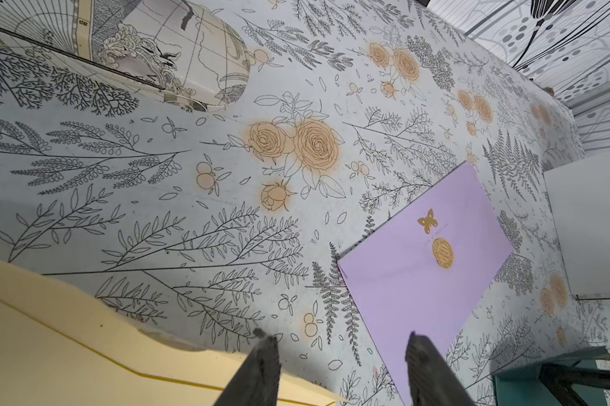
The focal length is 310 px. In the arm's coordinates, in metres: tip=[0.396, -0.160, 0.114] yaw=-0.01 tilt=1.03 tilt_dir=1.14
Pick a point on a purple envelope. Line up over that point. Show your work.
Purple envelope: pixel (421, 271)
Spot straight below the gripper: (233, 341)
Error right in the image ≈ 0.153 m
Error up in the image ≈ 0.048 m
Image right, in the arm's axes = (cos(yaw), sin(yaw)) = (cos(-0.01), sin(-0.01)) = (1.000, -0.010)
Image up, in the arm's axes = (-sin(yaw), cos(yaw)) = (0.010, 1.000)
Move = error right · image right + error up · image up = 0.153 · (1.000, -0.010) + 0.048 · (0.010, 1.000) = (0.153, 0.046) m
Goal = tip + move = (0.396, -0.160) + (0.153, 0.046) = (0.549, -0.114) m
Length of the move = √(0.153² + 0.046²) = 0.160 m
Lined up already (within 0.02 m)? 0.160 ≥ 0.02, so no
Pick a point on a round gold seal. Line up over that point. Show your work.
Round gold seal: pixel (442, 251)
Spot straight below the gripper: (233, 341)
Error right in the image ≈ 0.184 m
Error up in the image ≈ 0.067 m
Image right, in the arm's axes = (cos(yaw), sin(yaw)) = (cos(-0.01), sin(-0.01)) = (1.000, -0.010)
Image up, in the arm's axes = (-sin(yaw), cos(yaw)) = (0.010, 1.000)
Move = error right · image right + error up · image up = 0.184 · (1.000, -0.010) + 0.067 · (0.010, 1.000) = (0.185, 0.065) m
Goal = tip + move = (0.396, -0.160) + (0.185, 0.065) = (0.581, -0.095) m
Length of the move = √(0.185² + 0.065²) = 0.196 m
Lined up already (within 0.02 m)? 0.196 ≥ 0.02, so no
